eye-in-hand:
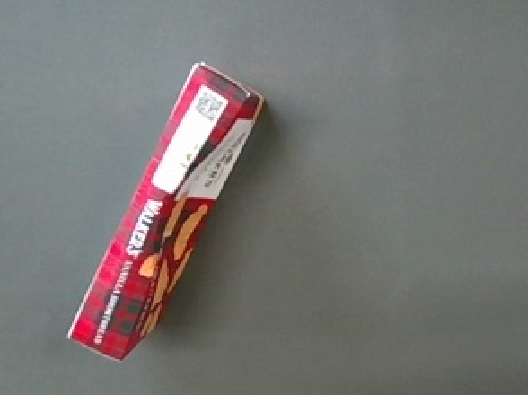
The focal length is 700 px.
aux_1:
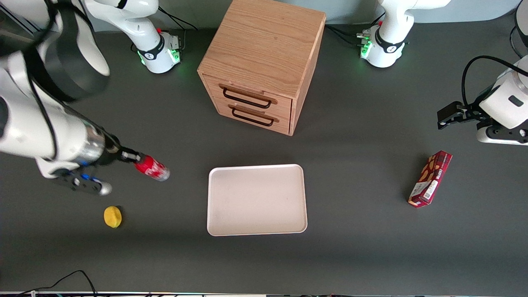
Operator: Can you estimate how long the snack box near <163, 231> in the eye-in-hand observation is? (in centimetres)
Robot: 21.1 centimetres
